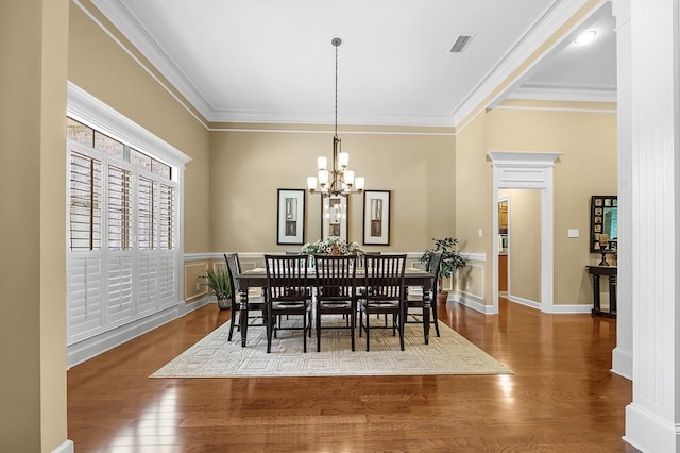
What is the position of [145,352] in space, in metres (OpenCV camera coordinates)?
(-1.84, 1.19, 3.60)

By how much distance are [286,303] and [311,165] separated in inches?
125

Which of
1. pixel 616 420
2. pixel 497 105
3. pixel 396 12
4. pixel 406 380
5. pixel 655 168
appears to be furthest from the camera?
pixel 497 105

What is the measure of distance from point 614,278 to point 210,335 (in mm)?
5404

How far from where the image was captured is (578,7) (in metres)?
3.39

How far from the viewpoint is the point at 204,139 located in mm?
6383

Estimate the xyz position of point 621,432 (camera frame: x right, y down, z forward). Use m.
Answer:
(1.54, 1.13, 2.09)

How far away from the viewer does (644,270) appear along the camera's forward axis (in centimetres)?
193

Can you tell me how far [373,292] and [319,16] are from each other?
9.20 ft

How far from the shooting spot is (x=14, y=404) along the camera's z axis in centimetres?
157

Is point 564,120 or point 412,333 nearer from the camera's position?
point 412,333

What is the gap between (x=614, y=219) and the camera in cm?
558

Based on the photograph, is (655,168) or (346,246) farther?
(346,246)

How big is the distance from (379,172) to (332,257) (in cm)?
357

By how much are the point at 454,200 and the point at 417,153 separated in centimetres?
107

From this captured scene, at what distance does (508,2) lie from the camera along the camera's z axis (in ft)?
11.6

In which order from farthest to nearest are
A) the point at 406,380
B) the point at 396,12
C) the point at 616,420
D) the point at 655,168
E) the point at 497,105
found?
the point at 497,105 → the point at 396,12 → the point at 406,380 → the point at 616,420 → the point at 655,168

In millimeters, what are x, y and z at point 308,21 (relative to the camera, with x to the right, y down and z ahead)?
(-316, -2064, 3848)

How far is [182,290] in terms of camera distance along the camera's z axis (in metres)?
5.40

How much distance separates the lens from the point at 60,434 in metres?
1.67

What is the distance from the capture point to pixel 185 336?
13.8 ft

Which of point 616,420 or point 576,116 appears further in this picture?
point 576,116

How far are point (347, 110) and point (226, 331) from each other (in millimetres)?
4047
